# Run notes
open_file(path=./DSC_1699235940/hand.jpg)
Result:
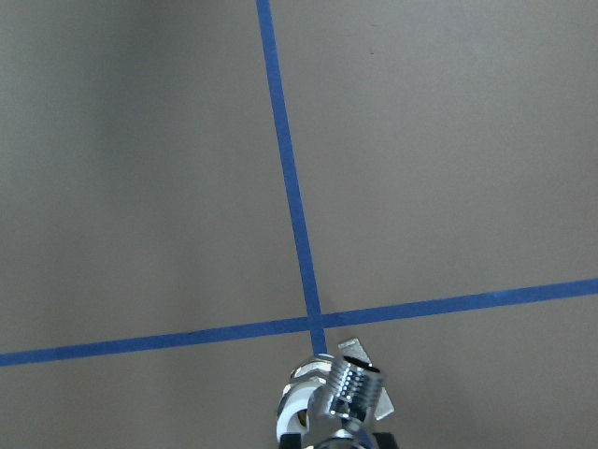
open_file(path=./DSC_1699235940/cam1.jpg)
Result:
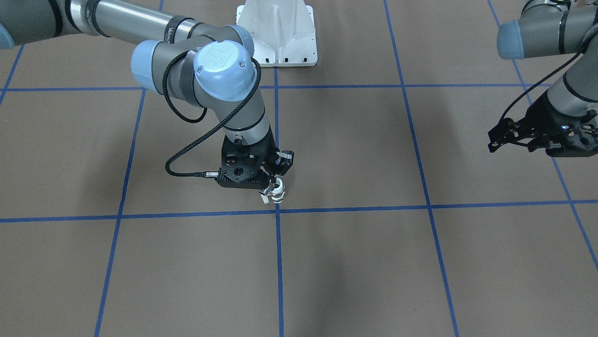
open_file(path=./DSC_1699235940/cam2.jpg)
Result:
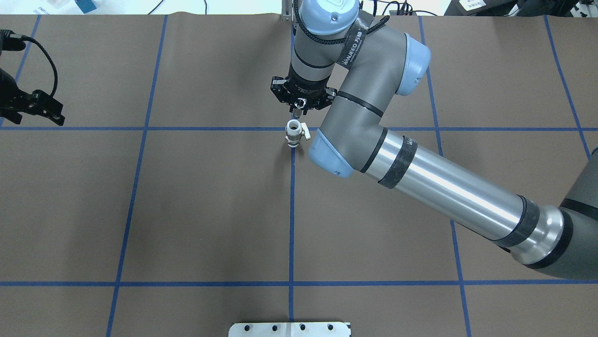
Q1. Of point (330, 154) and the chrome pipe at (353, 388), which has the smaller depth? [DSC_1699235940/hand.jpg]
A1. The chrome pipe at (353, 388)

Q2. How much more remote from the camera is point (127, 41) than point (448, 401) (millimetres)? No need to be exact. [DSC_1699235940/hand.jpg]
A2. 53 mm

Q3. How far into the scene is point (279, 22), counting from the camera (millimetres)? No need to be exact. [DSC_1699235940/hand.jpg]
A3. 325 mm

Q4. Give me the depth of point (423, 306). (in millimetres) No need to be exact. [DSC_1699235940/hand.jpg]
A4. 297 mm

